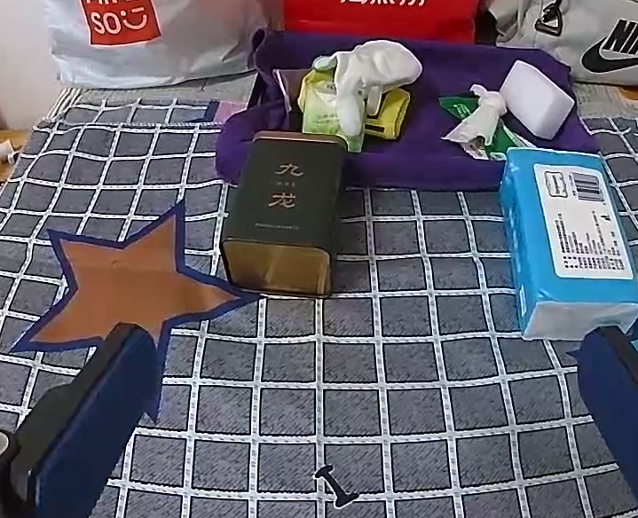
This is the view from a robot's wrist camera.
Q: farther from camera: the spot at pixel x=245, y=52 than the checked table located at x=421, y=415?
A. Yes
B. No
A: A.
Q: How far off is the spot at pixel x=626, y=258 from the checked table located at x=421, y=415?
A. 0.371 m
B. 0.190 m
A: B.
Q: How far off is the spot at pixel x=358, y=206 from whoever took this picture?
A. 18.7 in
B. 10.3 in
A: A.
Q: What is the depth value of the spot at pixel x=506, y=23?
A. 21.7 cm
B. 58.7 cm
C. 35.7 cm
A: B.
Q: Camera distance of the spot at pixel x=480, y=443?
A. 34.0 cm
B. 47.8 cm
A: A.
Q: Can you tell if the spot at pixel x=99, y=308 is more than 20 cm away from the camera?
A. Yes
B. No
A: A.
